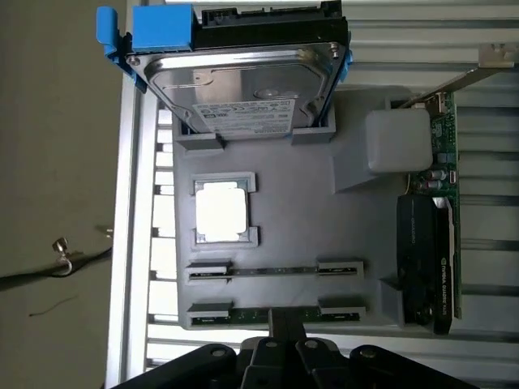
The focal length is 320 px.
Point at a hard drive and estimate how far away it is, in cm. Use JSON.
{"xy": [247, 74], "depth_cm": 15.6}
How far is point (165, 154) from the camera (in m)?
0.30
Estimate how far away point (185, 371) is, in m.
0.09
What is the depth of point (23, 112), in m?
1.23
